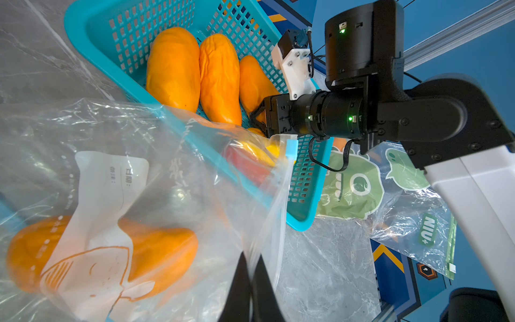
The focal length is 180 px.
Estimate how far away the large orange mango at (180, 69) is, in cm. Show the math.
True size ≈ 6.9 cm
Edges: (147, 68), (199, 70)
Size in the image = √((199 - 147)² + (70 - 68)²) = 52 px
Depth = focal length · true size / size in the image = 180 · 6.9 / 52 = 23.9 cm
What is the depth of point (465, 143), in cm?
14.3
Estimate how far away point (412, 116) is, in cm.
15.2
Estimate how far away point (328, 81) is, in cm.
20.5
